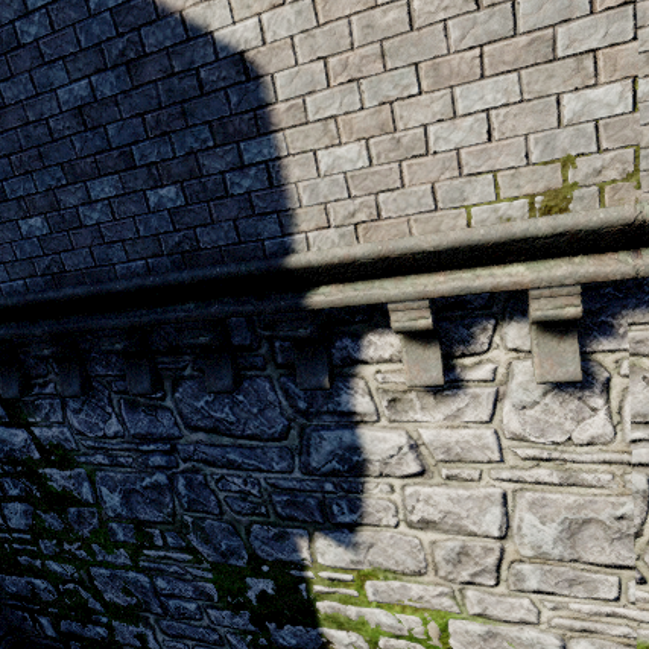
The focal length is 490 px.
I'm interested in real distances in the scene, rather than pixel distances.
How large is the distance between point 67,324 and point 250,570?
12.0 feet

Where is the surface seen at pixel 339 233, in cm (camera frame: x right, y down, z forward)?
(10, -68, 357)

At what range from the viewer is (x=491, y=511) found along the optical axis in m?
4.74

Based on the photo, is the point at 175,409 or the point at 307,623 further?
the point at 307,623

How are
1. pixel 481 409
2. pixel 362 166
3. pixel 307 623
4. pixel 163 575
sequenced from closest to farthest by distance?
pixel 362 166 → pixel 481 409 → pixel 307 623 → pixel 163 575

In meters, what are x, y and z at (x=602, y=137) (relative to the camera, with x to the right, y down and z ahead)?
(1.62, -1.11, 2.91)

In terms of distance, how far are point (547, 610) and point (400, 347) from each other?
3.01 m

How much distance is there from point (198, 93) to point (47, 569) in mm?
7511

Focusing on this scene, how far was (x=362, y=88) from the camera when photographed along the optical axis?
3.14m

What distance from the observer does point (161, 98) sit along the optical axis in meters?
3.53

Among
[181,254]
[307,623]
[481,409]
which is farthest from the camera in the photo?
[307,623]

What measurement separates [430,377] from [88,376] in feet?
12.8

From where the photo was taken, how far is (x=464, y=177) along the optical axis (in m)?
3.20

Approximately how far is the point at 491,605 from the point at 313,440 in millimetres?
2435

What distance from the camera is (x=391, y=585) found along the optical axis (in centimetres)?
546

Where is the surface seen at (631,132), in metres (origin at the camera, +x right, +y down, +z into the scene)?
(1.76, -1.11, 2.87)

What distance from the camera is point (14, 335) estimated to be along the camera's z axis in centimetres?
505

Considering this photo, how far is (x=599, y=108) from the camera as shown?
2861 mm

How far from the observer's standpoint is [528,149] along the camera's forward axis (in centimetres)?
304

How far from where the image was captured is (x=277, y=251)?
3.76 meters

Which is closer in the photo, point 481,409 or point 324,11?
point 324,11

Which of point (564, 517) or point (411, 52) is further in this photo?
point (564, 517)

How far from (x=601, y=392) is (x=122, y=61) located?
4.52m
